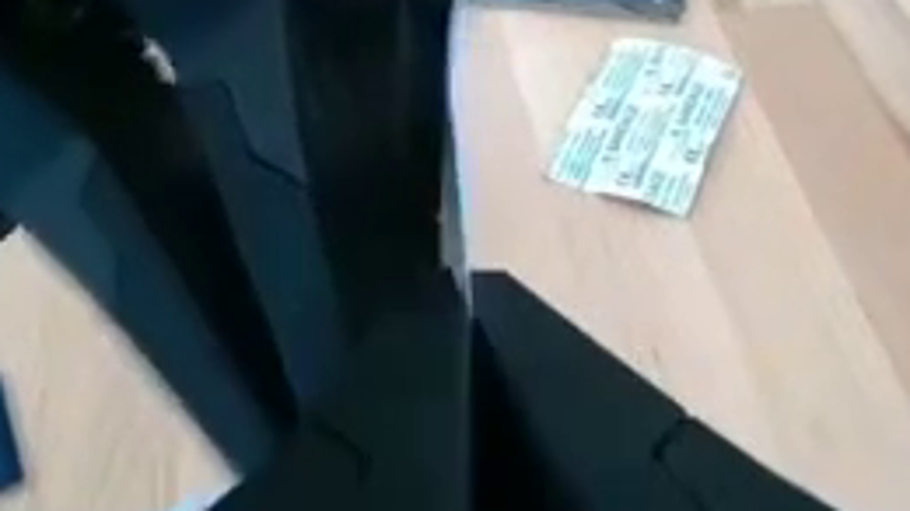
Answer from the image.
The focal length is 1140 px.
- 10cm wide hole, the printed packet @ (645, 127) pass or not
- yes
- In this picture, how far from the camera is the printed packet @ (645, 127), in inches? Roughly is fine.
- 18in
